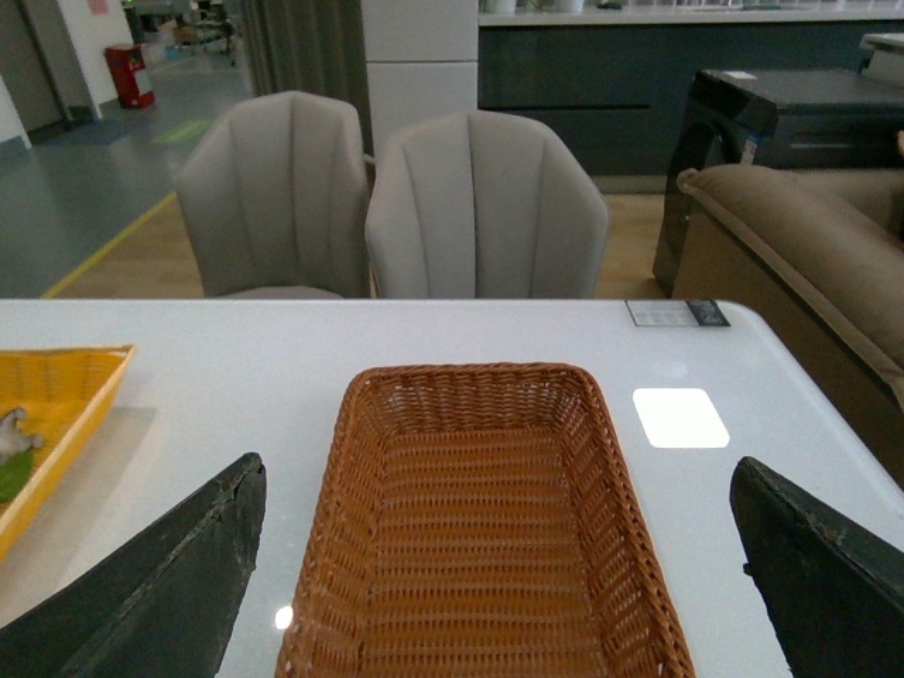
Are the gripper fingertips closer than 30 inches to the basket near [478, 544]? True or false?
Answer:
true
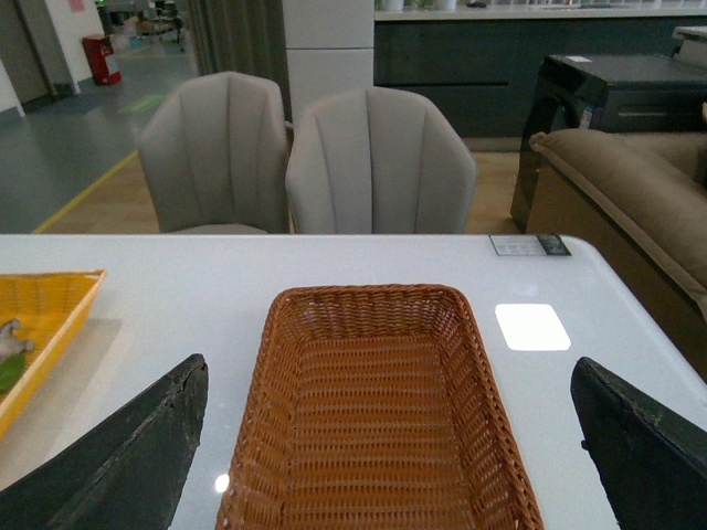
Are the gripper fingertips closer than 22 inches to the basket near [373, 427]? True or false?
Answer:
true
